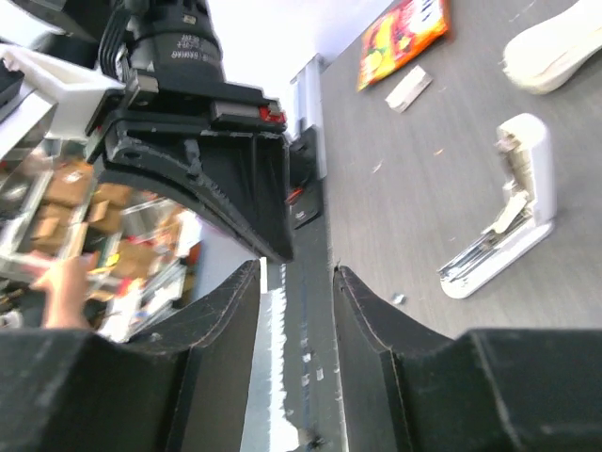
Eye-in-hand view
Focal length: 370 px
What depth does the camera see the point at column 339, row 185 at?
56.0 cm
Order the point at column 427, row 256 and the point at column 314, row 127 by distance to the camera: which is closest?
The point at column 427, row 256
At what distance from the camera does the point at column 359, row 429 appear?
8.1 cm
How much deeper does the point at column 247, row 193 sit in the image than the point at column 254, row 319?
9.2 cm
Is the point at column 237, row 32 nearer than 50 cm to the camera or not?
No
